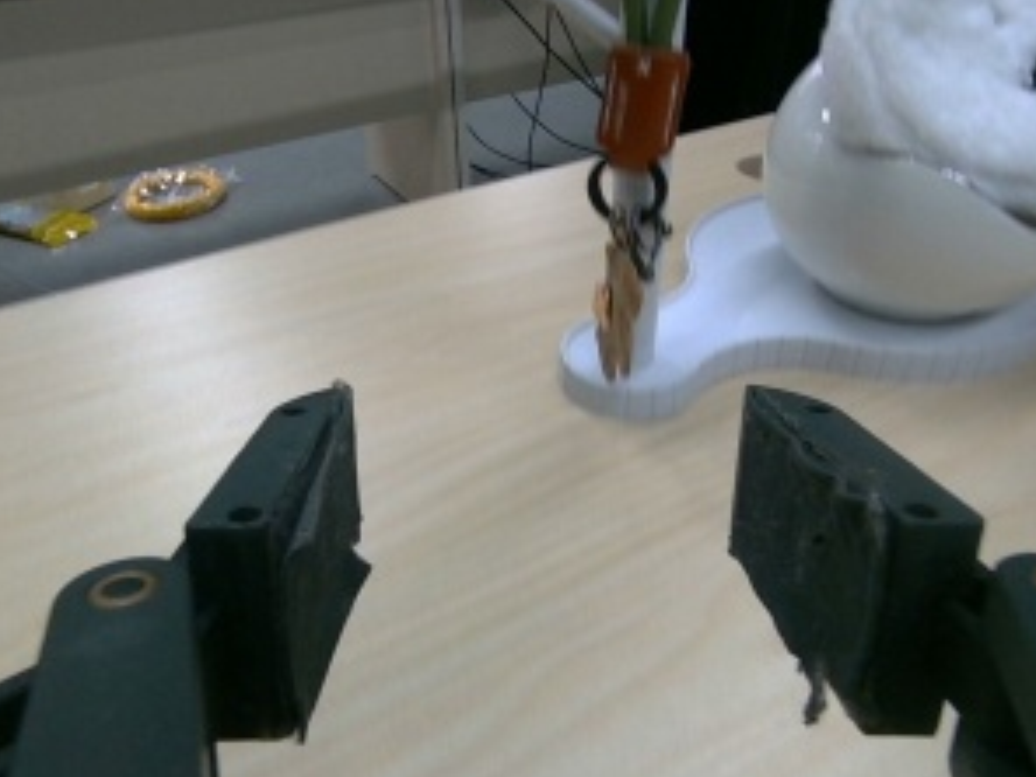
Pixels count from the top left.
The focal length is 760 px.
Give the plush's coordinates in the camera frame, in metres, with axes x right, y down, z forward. (0.192, -0.114, 0.274)
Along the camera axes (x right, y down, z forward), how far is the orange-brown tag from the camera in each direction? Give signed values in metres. (0.048, -0.090, 0.236)
